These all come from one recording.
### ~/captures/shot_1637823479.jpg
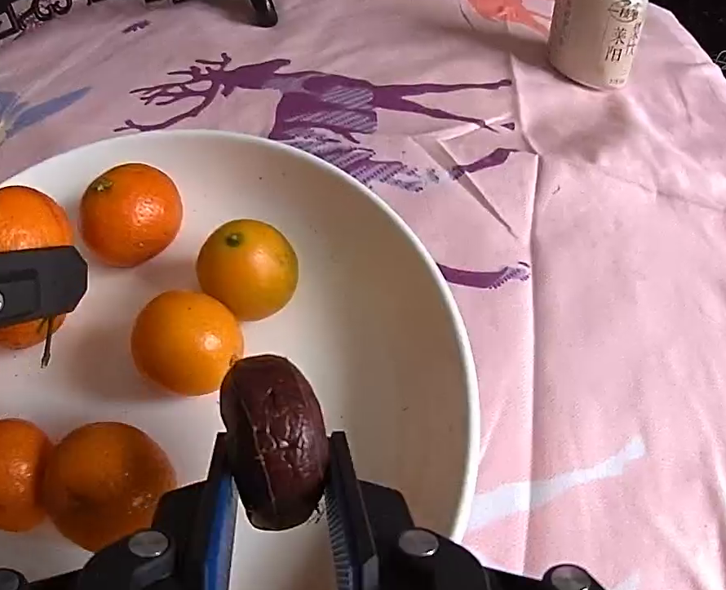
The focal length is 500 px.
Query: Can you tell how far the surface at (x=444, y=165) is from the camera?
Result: Depth: 23.9 centimetres.
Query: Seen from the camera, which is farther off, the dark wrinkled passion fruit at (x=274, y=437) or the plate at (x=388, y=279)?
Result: The plate lies farther out.
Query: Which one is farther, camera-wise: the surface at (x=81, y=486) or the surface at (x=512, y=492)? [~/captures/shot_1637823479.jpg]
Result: The surface at (x=512, y=492), it's more distant.
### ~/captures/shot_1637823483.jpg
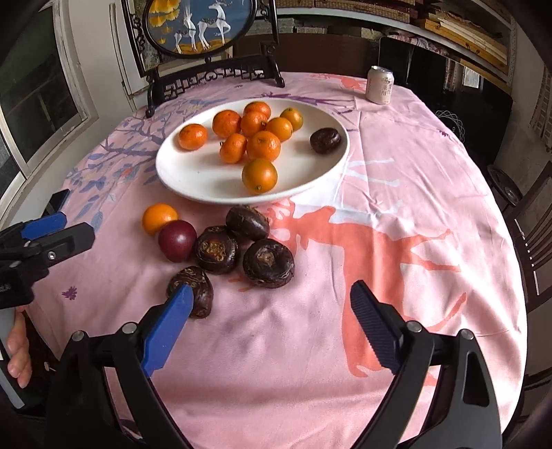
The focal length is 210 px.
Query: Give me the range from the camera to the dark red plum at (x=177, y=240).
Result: It's about 16.7 centimetres away.
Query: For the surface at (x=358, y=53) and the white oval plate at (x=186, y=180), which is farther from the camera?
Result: The surface at (x=358, y=53) is more distant.
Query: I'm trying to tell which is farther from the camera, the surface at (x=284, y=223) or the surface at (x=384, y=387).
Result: It's the surface at (x=284, y=223).
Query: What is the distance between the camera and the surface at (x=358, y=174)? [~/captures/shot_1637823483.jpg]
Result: Roughly 24.3 centimetres from the viewpoint.
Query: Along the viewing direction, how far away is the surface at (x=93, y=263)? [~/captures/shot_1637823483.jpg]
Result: The depth is 18.7 centimetres.
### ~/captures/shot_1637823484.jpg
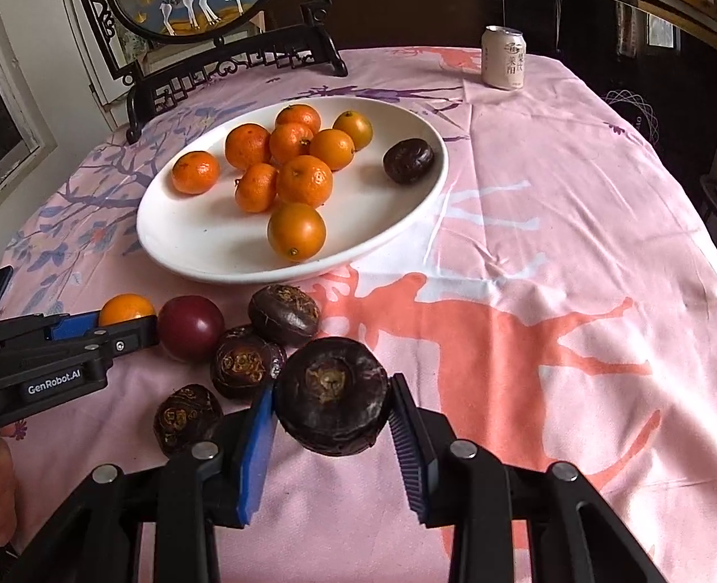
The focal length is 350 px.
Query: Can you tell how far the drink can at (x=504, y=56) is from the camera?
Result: The drink can at (x=504, y=56) sits about 36.7 centimetres away.
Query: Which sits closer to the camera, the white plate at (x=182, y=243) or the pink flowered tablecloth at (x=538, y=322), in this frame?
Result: The pink flowered tablecloth is nearer.
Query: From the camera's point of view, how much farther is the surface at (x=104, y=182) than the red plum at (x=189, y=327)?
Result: The surface at (x=104, y=182) is farther by 21.4 centimetres.
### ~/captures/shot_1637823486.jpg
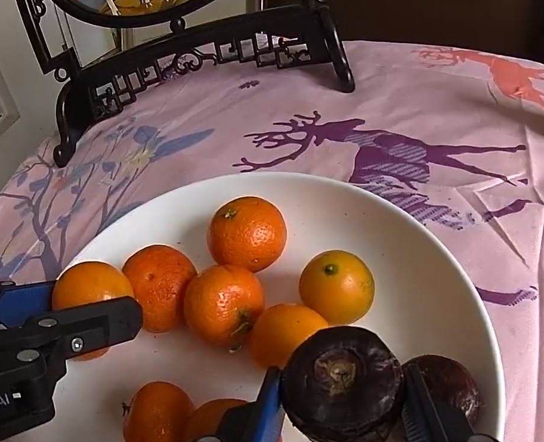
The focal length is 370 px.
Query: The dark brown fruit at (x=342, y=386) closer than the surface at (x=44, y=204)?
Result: yes
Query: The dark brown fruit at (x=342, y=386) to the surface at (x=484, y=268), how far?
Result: Estimated: 13.2 centimetres.
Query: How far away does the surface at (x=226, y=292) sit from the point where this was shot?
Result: The depth is 16.4 centimetres.
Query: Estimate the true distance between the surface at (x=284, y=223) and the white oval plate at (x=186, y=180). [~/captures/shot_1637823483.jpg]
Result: Straight line: 13.6 centimetres.
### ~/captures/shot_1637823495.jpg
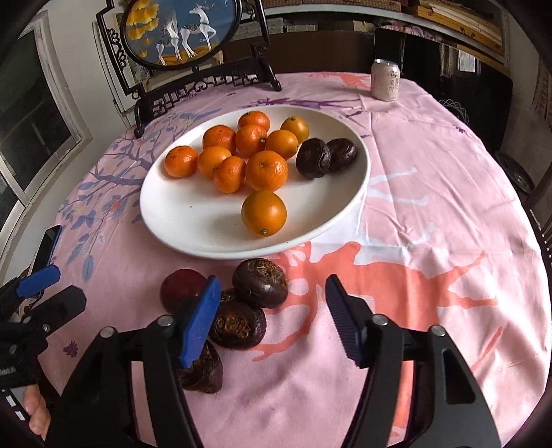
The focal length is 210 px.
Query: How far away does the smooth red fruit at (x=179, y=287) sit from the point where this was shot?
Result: Estimated at 13.8 centimetres.
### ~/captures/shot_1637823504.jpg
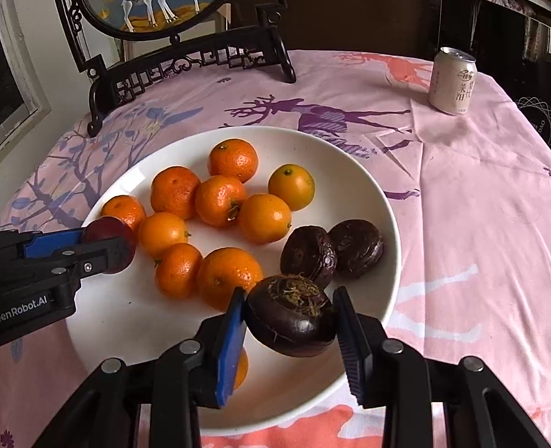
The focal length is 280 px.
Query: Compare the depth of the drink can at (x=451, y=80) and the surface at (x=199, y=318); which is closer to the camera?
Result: The surface at (x=199, y=318) is closer to the camera.
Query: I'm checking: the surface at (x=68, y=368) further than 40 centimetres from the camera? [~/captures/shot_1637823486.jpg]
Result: no
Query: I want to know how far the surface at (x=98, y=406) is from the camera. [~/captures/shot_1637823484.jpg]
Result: That's 17.3 centimetres.
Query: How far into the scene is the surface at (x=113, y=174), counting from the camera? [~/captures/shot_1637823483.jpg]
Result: I'd say 29.8 centimetres.
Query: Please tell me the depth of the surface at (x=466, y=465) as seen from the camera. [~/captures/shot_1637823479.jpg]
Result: Roughly 12.9 centimetres from the viewpoint.
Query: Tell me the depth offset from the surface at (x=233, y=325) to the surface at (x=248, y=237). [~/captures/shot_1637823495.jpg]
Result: The surface at (x=248, y=237) is 5.5 centimetres farther back.
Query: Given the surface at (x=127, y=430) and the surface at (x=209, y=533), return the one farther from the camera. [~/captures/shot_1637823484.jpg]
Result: the surface at (x=127, y=430)
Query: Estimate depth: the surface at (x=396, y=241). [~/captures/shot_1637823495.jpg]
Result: 16.3 centimetres or so.
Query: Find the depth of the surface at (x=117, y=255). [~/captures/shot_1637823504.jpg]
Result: It's about 14.8 centimetres away.
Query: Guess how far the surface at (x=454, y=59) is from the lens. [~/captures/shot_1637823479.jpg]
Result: It's 31.7 centimetres away.
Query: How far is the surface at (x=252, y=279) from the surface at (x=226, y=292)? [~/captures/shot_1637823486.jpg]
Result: Somewhere around 1.5 centimetres.
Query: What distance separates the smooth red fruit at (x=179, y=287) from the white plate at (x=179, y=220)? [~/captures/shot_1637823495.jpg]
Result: Estimated: 9.0 centimetres.
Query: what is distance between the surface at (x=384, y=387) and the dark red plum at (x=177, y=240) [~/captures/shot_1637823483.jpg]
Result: Roughly 20.1 centimetres in a straight line.
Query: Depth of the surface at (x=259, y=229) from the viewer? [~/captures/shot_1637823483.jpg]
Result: It's 17.5 centimetres away.
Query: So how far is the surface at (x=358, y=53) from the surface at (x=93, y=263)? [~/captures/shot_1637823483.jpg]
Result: Just about 131.6 centimetres.
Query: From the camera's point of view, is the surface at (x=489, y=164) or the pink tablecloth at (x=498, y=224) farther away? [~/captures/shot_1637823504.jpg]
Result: The surface at (x=489, y=164) is the more distant one.
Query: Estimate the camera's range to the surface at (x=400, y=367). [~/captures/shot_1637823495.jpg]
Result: It's roughly 4.6 centimetres from the lens.
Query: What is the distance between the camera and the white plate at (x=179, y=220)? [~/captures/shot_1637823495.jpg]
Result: Looks like 20.6 centimetres.
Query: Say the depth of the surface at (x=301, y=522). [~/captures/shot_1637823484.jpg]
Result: The depth is 13.2 centimetres.
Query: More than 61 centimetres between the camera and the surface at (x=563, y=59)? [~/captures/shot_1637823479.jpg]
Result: no
